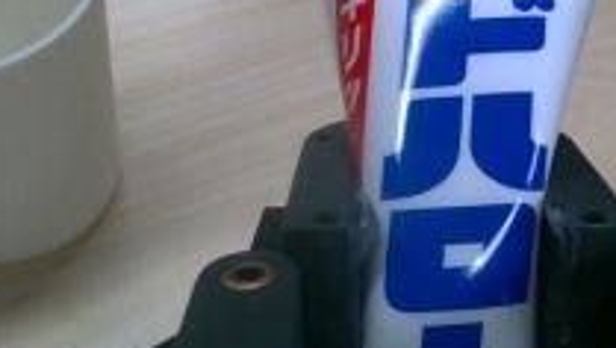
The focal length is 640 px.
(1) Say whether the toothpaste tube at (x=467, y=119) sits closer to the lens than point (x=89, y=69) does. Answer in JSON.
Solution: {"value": true}
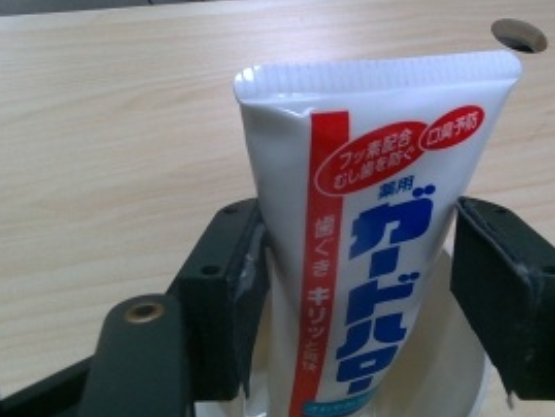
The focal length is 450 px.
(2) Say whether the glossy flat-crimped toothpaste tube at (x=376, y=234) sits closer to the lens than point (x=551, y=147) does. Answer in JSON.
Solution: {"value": true}
